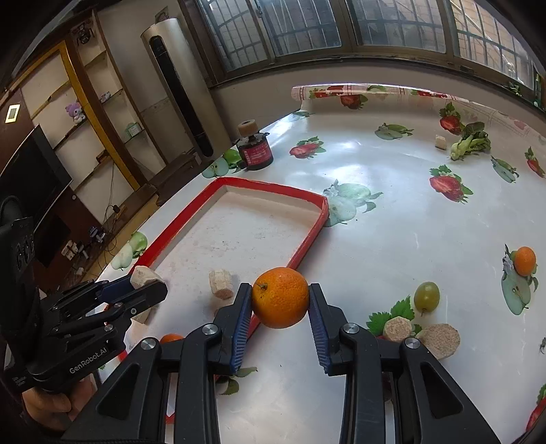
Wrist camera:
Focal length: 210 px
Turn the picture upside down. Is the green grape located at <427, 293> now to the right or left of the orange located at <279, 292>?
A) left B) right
A) left
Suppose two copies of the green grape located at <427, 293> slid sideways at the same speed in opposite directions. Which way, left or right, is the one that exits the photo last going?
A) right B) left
B) left
